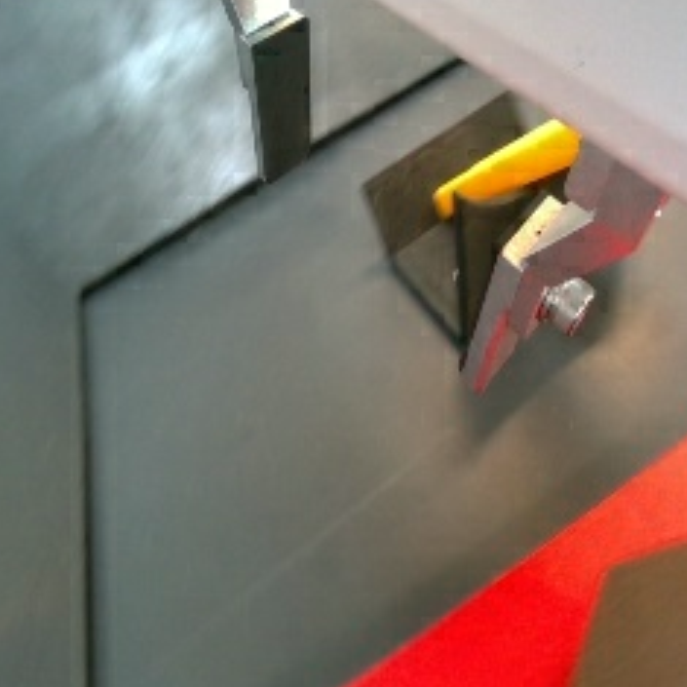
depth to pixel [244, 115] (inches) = 15
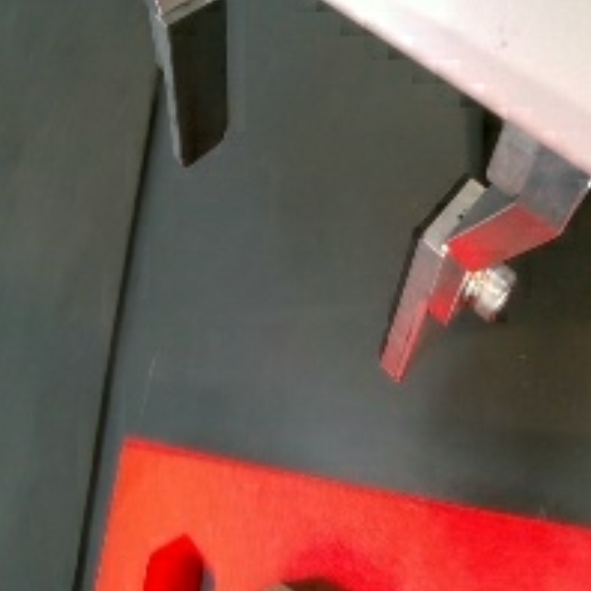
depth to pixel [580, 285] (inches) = 8
